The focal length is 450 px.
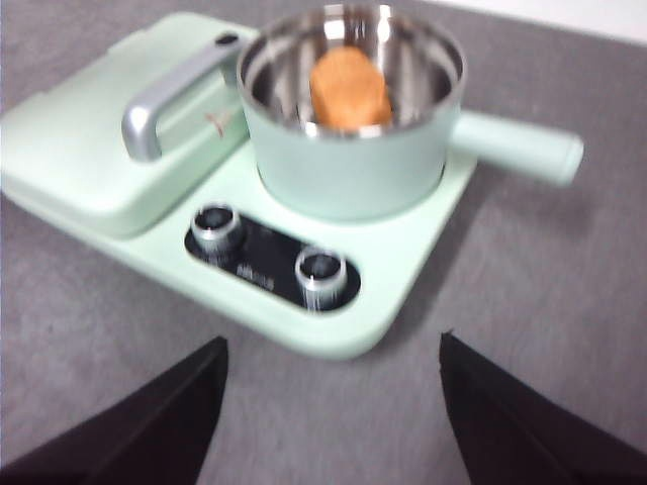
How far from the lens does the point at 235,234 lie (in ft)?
1.03

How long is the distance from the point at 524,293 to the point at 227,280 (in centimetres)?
22.5

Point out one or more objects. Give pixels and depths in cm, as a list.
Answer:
- golden-brown potato (348, 89): 30.4 cm

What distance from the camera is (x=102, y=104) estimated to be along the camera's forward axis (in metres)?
0.38

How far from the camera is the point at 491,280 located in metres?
0.36

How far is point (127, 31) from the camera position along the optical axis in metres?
0.64

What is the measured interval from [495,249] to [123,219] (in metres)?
0.29

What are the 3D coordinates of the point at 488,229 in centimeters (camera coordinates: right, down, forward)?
(13.6, -1.0, 39.7)

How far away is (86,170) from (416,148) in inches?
9.18

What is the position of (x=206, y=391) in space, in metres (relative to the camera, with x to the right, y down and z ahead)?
(-0.029, 0.035, 0.106)

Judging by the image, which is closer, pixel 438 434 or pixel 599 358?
pixel 438 434

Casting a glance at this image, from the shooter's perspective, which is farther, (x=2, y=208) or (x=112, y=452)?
(x=2, y=208)

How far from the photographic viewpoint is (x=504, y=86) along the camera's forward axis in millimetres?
525

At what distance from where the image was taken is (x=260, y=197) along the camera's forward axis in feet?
1.16

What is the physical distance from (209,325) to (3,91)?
17.50 inches

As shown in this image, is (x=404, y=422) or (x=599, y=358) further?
(x=599, y=358)

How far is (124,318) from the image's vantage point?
35.5cm

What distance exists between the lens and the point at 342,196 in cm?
31.3
